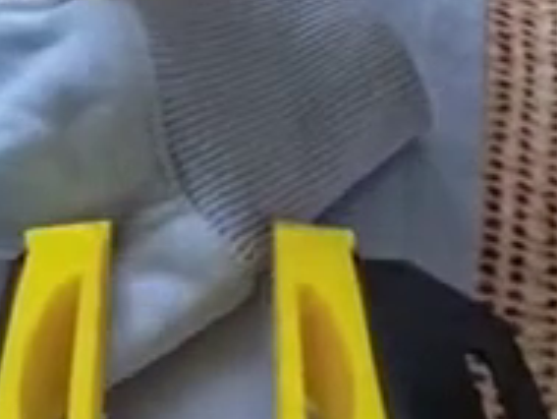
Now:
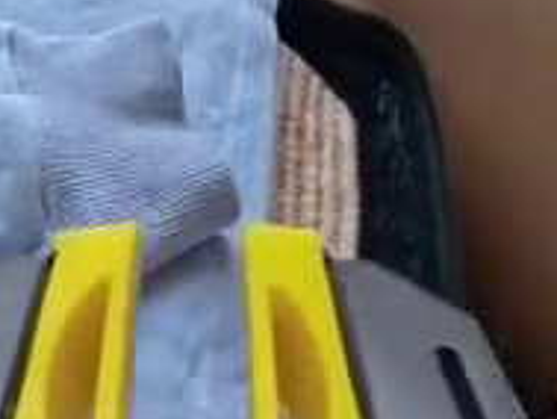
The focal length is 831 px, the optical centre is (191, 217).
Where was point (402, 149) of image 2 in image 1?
out of view
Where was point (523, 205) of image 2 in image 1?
out of view
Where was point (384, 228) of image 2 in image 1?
out of view
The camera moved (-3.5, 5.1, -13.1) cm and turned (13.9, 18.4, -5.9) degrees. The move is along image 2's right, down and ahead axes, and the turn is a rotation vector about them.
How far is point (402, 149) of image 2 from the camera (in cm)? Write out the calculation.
Match in image 1: out of view, so can't triangulate
Depth ≈ 62.2 cm
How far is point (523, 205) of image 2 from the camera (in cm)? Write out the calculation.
Match in image 1: out of view, so can't triangulate
Depth ≈ 72.9 cm
